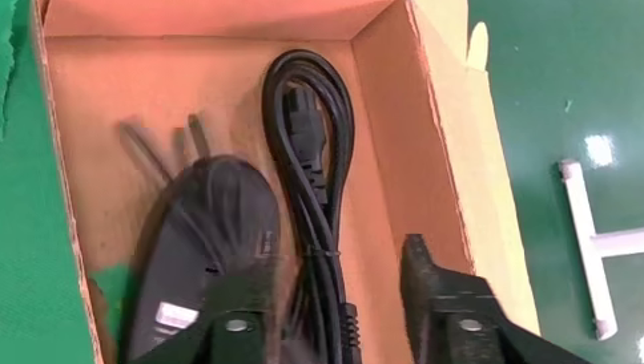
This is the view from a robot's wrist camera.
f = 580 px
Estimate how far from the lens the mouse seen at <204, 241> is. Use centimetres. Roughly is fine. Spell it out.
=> Twenty-five centimetres
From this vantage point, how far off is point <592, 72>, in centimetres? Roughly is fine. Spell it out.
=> One hundred seventy-five centimetres
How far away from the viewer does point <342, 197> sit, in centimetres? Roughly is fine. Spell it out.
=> Thirty-two centimetres
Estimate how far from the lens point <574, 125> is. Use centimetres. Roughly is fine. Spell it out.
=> One hundred sixty-six centimetres
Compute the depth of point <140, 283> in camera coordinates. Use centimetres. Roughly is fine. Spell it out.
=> Twenty-four centimetres
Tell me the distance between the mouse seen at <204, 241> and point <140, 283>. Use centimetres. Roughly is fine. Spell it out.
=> Three centimetres
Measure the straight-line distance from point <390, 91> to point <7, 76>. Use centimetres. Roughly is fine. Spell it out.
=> Nineteen centimetres
